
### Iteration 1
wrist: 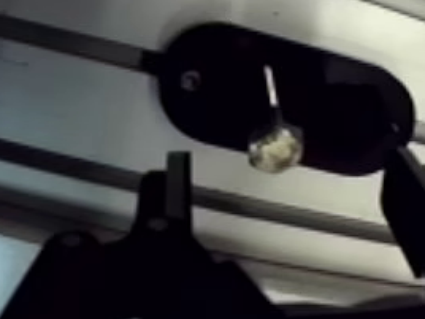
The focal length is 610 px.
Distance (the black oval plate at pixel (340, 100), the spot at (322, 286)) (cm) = 9.2
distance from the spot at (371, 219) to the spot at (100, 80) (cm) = 13.2
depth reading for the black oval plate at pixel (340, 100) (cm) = 22.7

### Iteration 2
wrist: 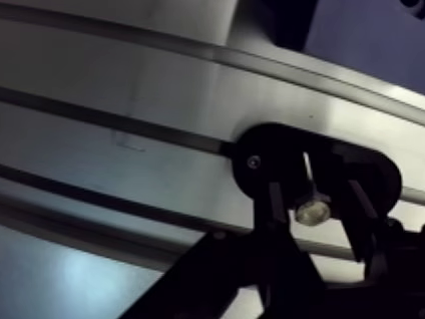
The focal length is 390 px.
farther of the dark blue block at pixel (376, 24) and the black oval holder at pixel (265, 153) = black oval holder
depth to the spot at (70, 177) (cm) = 22.4
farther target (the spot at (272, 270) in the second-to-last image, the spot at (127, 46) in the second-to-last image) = spot at (272, 270) in the second-to-last image
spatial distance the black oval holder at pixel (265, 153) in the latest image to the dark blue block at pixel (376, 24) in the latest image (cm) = 9.9

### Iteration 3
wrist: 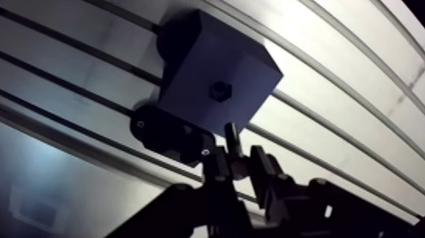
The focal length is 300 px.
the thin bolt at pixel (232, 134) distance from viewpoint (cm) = 19.5
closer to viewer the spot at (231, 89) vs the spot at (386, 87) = spot at (231, 89)
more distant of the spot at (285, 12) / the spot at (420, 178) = spot at (420, 178)

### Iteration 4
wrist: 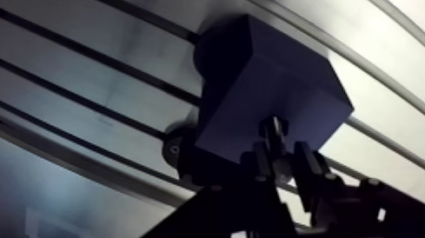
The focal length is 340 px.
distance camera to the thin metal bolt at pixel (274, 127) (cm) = 19.3
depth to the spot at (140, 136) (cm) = 30.6

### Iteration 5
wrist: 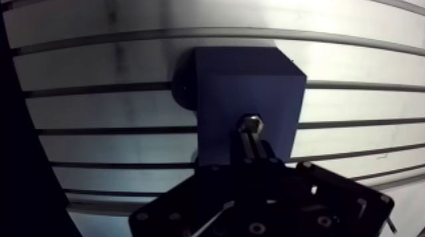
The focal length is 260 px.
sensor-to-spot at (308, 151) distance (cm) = 29.2
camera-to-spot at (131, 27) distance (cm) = 20.2

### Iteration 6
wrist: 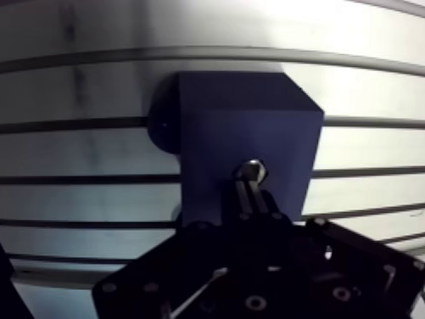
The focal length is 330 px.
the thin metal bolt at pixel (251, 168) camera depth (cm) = 17.6
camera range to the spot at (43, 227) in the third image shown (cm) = 41.3
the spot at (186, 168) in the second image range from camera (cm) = 22.1
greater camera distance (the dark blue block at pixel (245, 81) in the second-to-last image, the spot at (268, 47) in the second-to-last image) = spot at (268, 47) in the second-to-last image
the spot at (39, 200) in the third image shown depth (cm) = 37.7
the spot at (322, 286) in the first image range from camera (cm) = 27.2
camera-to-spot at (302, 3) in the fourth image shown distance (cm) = 22.4
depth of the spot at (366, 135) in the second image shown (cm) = 21.2
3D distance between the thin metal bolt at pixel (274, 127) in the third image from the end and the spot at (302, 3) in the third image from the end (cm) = 9.8
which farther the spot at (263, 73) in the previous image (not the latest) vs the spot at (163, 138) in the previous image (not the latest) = spot at (163, 138) in the previous image (not the latest)
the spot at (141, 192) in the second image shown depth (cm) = 22.6
